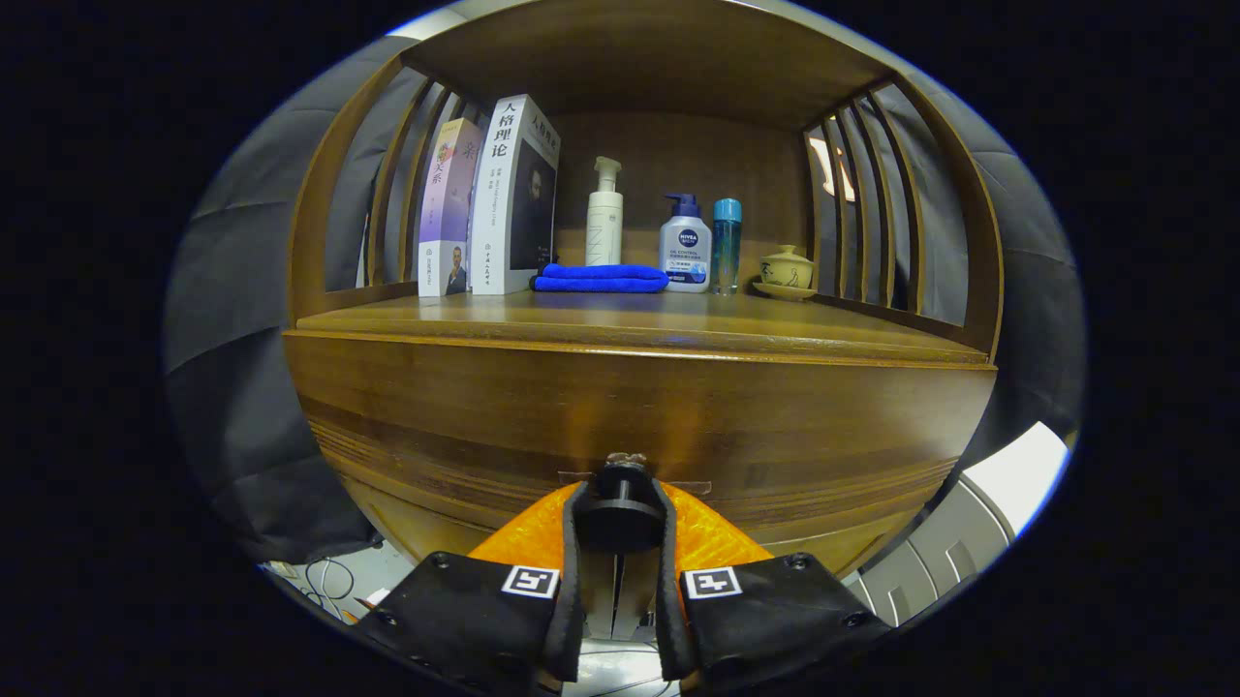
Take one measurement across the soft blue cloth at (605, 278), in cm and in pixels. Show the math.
Real size ~ 13.4 cm
Opposite edges: (535, 278), (668, 278)
Apparent size = 668 - 535 = 133 px
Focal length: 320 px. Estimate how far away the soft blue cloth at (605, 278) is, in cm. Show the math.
Depth = focal length * real size / apparent size = 320 * 13.4 / 133 = 32.2 cm
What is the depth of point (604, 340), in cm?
13.4
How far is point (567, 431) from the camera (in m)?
0.141
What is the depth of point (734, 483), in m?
0.144
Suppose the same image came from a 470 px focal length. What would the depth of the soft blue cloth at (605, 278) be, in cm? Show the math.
Depth = focal length * real size / apparent size = 470 * 13.4 / 133 = 47.4 cm
